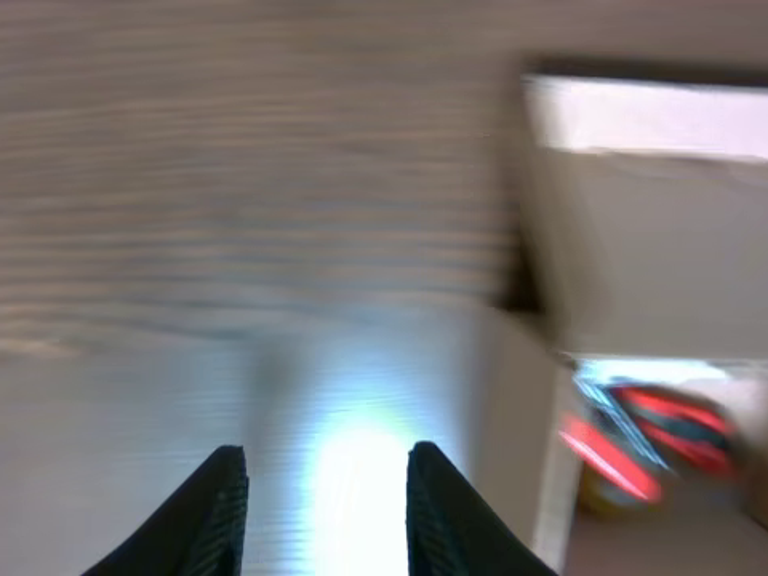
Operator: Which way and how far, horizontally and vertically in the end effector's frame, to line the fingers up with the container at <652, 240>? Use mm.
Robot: right: 174 millimetres; down: 24 millimetres
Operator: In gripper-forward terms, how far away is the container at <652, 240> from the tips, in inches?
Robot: approx. 7.2 inches
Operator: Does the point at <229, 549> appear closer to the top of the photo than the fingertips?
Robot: no
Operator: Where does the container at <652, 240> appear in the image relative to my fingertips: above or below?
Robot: above
